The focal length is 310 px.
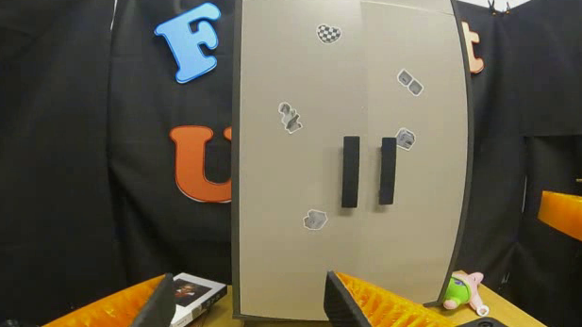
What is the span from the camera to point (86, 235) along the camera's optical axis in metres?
0.785

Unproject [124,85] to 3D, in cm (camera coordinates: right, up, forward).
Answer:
(-58.6, 31.1, 91.4)

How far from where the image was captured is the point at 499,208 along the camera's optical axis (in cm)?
110.1

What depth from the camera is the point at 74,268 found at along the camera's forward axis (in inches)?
28.30

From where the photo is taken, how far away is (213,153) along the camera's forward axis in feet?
3.260

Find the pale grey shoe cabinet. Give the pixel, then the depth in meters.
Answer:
(319,89), 0.494 meters

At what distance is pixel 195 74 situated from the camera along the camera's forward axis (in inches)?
38.51

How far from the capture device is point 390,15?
50.6cm

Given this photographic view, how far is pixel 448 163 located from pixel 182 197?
2.690 ft

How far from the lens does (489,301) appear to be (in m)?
0.729

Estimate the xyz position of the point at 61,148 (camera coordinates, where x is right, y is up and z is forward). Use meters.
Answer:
(-0.672, 0.041, 0.703)

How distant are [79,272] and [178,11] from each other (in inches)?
43.74

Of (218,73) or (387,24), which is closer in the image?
(387,24)

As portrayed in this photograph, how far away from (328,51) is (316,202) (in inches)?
11.76

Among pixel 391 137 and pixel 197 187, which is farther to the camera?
pixel 197 187

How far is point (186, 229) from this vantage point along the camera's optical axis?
987mm

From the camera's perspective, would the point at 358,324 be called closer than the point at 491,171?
Yes

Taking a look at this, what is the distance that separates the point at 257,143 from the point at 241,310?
40.2 centimetres
